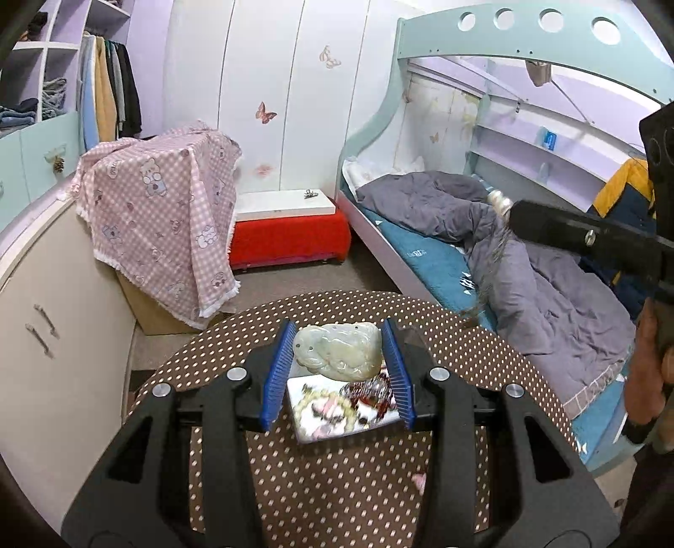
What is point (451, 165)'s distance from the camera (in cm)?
187.6

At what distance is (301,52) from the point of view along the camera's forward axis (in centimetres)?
111.5

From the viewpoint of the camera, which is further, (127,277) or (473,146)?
(473,146)

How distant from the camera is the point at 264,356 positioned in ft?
0.31

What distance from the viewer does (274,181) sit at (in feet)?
5.04

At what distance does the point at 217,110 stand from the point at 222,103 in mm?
49

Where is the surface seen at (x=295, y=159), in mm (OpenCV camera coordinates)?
(-265, -621, 1503)

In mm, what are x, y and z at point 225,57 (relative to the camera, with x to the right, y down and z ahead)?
(-613, -1100, 988)

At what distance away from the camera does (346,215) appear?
62.64 inches

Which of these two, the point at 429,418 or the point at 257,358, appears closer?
the point at 429,418

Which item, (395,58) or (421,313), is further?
(395,58)

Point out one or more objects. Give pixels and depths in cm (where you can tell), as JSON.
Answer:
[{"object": "cream cabinet", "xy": [55, 321]}, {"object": "grey quilt", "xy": [518, 261], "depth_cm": 75.8}, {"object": "pink checked cloth", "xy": [164, 219], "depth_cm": 72.6}, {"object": "red bench", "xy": [291, 240], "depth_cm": 141.0}, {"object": "bed", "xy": [426, 257], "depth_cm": 105.0}]

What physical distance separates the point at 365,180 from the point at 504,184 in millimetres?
1115

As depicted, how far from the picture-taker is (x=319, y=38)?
108.3cm

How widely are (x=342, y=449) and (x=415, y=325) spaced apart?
0.665 feet

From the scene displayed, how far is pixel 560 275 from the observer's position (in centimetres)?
82.7

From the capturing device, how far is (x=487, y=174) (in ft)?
5.86

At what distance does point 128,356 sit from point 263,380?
1.21 metres
